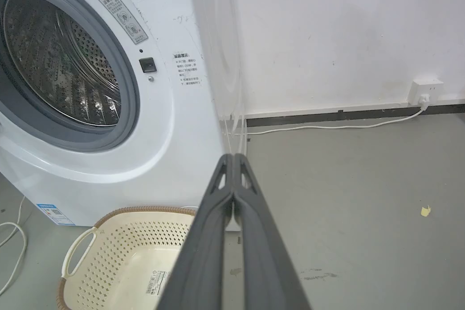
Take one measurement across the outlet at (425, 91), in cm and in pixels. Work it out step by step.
True span ~ 11.3 cm
Edges: (409, 92), (442, 91)
Span in pixels = sqrt((442 - 409)**2 + (92 - 91)**2) = 33 px
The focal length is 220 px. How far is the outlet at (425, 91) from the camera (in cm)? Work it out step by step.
Distance from the camera = focal length * true span / span in pixels = 220 * 11.3 / 33 = 75.3 cm
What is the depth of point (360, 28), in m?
0.71
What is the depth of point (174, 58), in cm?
31.0
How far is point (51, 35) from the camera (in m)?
0.59
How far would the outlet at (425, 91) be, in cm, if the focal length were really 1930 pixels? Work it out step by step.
Distance from the camera = focal length * true span / span in pixels = 1930 * 11.3 / 33 = 660.9 cm
